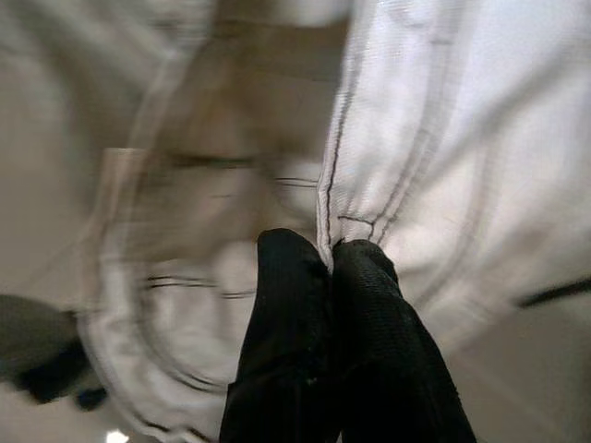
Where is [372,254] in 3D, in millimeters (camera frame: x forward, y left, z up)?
(83, -18, -8)

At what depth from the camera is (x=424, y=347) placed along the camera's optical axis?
6.1cm

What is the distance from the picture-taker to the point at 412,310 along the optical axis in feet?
0.224

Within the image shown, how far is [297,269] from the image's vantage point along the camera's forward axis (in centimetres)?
7.4

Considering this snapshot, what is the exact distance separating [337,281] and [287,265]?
1.1cm

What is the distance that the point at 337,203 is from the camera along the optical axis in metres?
0.096

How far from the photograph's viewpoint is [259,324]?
0.212 feet

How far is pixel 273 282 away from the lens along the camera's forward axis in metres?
0.071

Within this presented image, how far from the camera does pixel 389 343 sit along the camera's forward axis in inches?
2.38

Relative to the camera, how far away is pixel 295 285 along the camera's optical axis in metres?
0.069

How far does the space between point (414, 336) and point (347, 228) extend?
0.040 m

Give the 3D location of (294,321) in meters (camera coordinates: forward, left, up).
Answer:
(0.063, 0.000, -0.018)

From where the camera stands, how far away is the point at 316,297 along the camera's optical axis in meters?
0.068

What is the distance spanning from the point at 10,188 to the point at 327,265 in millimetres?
997

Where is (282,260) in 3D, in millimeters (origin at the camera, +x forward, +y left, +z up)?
(76, 3, -9)
